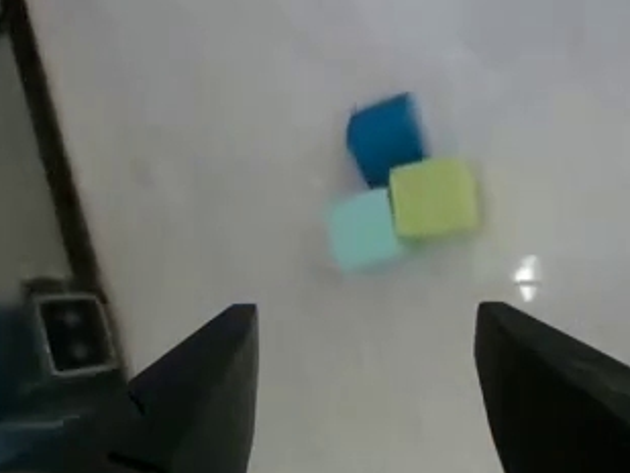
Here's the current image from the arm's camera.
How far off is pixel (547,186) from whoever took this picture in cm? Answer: Around 28.3 cm.
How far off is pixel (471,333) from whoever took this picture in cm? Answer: Around 29.2 cm.
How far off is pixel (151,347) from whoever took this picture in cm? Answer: Around 36.6 cm.
